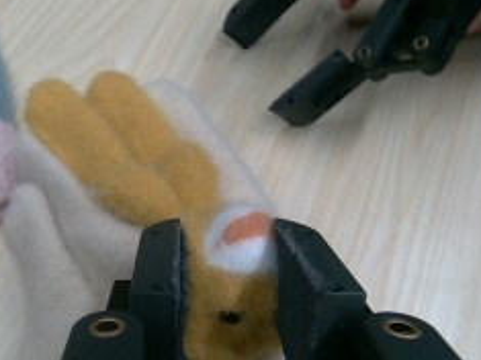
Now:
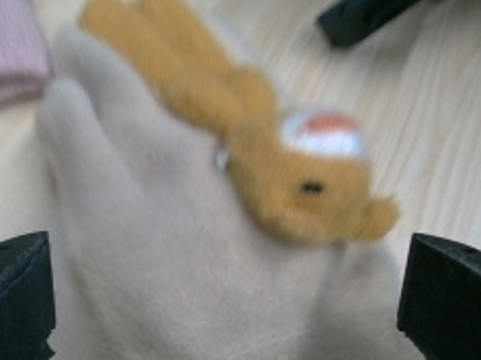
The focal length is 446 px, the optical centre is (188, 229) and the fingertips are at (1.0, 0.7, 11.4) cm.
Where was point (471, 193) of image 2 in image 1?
[433, 265]
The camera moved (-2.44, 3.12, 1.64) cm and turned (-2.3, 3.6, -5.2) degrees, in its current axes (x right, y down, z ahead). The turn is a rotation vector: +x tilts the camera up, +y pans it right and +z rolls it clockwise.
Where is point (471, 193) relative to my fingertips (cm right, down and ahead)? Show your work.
In image 1: (433, 265)
Lens distortion: small
With the camera's turn undone = (433, 265) rotated by (2.3, -3.6, 5.2) degrees = (394, 266)
Disparity in x = 394 - 471 = -77 px
Pixels from centre = 394 - 188 = 206 px
Depth = (focal length · move right - pixels from centre · move ahead) / disparity = (446 · (-2.44) - 206 · 1.64) / (-77) = (-1088.24 - 337.84) / (-77) = -1426.08 / (-77) = 18.5 cm
Right of the camera = (x - centre x) · depth / focal length = (471 - 188) · 18.5 / 446 = 11.7 cm
Down from the camera = (y - centre y) · depth / focal length = (193 - 229) · 18.5 / 446 = -1.5 cm
From the fingertips = (right, down, depth) - fingertips = (11.7, -1.5, 18.5) - (1.0, 0.7, 11.4) = (10.7, -2.2, 7.1) cm
Between the fingers? no
